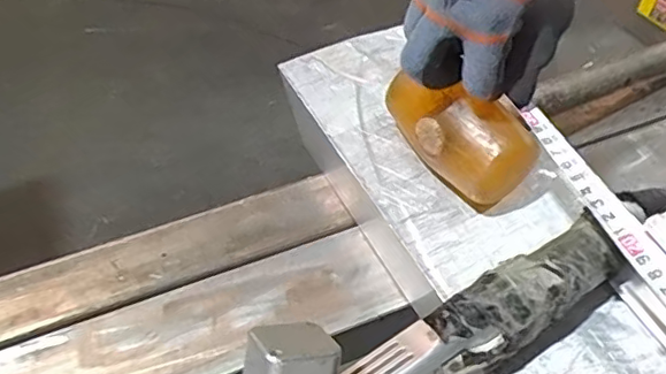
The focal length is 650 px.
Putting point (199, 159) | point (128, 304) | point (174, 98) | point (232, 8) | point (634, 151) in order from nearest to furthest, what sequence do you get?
point (128, 304) → point (634, 151) → point (199, 159) → point (174, 98) → point (232, 8)

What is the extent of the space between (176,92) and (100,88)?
0.594 ft

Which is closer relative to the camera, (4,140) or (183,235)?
(183,235)

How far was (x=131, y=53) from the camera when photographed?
1.65 meters

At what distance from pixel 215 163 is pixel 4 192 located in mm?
431

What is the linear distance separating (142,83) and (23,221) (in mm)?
460

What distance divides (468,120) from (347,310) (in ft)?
0.52

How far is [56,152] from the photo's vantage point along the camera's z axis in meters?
1.38

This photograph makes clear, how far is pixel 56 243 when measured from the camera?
1.26 m

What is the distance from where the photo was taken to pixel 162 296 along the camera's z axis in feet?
1.53

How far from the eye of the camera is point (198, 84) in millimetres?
1562

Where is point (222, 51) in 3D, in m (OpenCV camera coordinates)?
(-0.282, -0.346, 1.649)

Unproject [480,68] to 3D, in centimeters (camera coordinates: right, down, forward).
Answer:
(8.7, -7.0, 38.9)

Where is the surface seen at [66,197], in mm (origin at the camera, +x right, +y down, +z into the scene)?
(-540, 21, 1295)

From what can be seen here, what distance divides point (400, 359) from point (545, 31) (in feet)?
0.69

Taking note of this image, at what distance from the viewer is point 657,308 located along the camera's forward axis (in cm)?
40.9

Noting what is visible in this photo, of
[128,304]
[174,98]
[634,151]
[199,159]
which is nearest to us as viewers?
[128,304]

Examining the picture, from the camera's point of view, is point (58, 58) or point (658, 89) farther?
point (58, 58)

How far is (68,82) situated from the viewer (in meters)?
1.56

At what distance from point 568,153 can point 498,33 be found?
8.8 centimetres

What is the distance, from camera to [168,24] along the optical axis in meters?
1.72

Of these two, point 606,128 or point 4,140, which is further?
point 4,140

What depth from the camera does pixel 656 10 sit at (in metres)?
1.62
